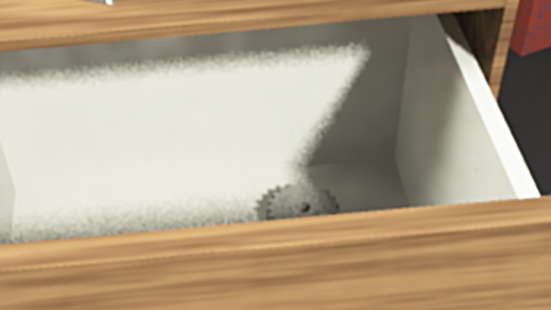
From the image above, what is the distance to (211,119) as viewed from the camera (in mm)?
504

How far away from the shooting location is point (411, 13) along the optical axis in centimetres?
37.1

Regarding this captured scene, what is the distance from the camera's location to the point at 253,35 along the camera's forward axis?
470mm

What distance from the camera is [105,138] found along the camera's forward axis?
19.83 inches

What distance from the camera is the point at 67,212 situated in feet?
1.669

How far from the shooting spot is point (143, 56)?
47.0 centimetres

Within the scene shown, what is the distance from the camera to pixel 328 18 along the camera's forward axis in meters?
0.367

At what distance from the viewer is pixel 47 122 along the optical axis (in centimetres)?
49.1
